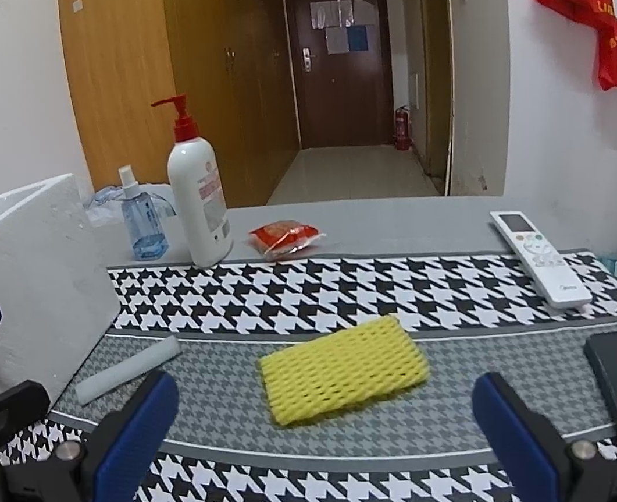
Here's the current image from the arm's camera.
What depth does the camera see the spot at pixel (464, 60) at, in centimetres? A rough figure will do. Approximately 146 cm
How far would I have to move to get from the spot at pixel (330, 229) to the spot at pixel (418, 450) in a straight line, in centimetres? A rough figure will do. Approximately 31 cm
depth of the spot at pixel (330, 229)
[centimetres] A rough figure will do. Approximately 46 cm
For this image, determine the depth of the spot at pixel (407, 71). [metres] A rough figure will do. Approximately 3.23 m
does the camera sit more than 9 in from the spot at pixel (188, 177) Yes
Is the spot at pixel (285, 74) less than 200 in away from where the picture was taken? Yes
